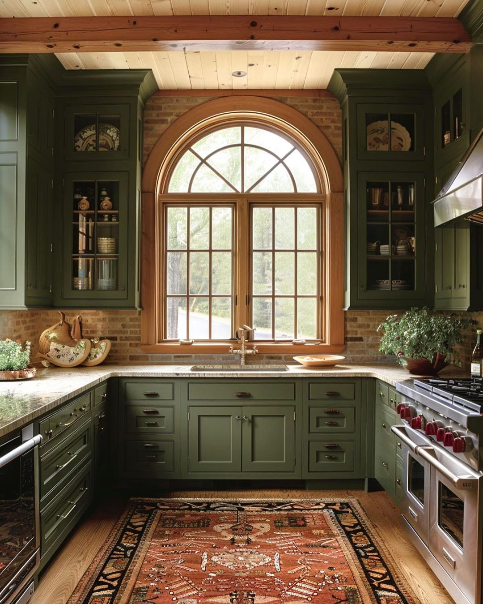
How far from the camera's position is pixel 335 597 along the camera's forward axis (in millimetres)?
2400

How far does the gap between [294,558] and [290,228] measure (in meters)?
2.62

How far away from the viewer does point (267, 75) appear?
4.05m

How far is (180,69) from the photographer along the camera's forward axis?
394 cm

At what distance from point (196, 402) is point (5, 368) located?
130cm

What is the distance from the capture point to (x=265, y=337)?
4.41 meters

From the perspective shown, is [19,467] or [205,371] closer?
[19,467]

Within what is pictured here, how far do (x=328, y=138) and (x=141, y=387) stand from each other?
2.57 meters

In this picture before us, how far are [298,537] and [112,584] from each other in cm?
109

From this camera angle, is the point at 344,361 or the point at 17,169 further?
the point at 344,361

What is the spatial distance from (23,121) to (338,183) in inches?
96.3

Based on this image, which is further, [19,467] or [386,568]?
[386,568]

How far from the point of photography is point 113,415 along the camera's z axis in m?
3.74

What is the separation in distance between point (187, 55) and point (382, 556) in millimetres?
3506

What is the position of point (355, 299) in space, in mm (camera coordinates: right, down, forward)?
(891, -18, 4020)

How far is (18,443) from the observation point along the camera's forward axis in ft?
7.22

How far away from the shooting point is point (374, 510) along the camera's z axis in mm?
3414

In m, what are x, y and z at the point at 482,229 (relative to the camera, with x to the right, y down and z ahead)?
(1.56, -0.47, 3.32)

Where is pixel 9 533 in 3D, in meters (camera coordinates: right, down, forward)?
(-0.91, 0.91, 2.02)

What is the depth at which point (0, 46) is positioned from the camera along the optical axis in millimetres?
3156

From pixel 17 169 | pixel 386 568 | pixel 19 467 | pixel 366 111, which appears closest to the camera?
pixel 19 467

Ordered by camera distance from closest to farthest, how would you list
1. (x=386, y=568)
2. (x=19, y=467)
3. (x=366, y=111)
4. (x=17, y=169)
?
(x=19, y=467) → (x=386, y=568) → (x=17, y=169) → (x=366, y=111)

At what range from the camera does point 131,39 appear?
10.4 ft
